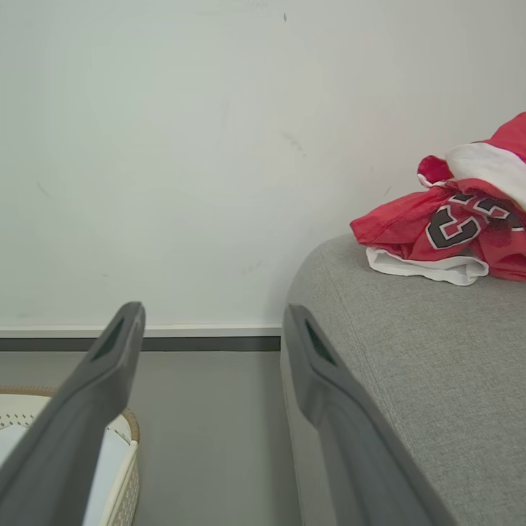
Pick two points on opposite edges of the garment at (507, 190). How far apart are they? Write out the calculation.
True size ~ 13.9 cm
Edges: (506, 122), (510, 279)
Apparent size = sqrt((510 - 506)**2 + (279 - 122)**2) = 157 px
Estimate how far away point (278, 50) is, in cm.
48.9
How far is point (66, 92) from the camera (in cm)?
53.0
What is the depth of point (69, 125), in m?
0.56
